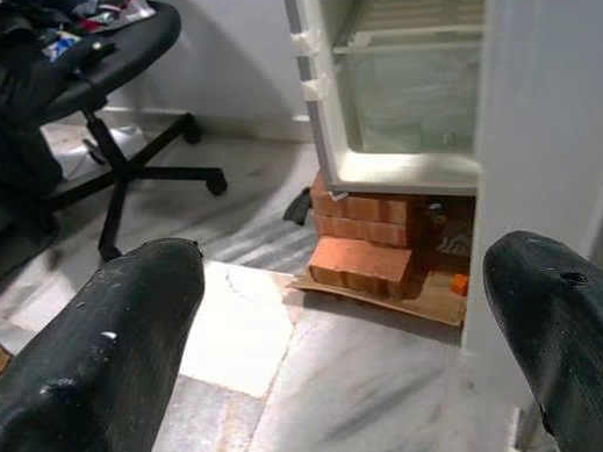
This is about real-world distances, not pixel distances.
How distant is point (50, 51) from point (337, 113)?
0.576m

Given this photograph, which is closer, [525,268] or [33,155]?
[525,268]

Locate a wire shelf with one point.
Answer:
(417, 9)

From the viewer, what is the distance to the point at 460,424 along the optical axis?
0.789 meters

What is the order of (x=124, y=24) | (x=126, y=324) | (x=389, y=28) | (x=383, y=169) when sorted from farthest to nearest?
(x=124, y=24) > (x=383, y=169) > (x=389, y=28) > (x=126, y=324)

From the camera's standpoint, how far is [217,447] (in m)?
0.854

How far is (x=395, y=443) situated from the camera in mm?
792

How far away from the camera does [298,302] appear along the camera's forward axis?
1.036 metres

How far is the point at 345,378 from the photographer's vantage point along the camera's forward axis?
0.891 metres

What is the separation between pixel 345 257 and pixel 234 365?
0.323 meters

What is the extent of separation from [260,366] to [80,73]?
27.38 inches

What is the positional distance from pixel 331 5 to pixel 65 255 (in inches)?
38.54

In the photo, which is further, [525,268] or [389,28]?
[389,28]

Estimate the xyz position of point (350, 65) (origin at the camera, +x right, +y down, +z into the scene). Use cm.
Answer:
(8.7, -28.3, 83.2)

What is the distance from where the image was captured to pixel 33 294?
1.241m

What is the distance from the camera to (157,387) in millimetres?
77

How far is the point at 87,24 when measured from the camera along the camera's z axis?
1034 mm

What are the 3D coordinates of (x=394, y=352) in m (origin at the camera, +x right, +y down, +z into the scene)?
(0.182, 0.247, 0.905)
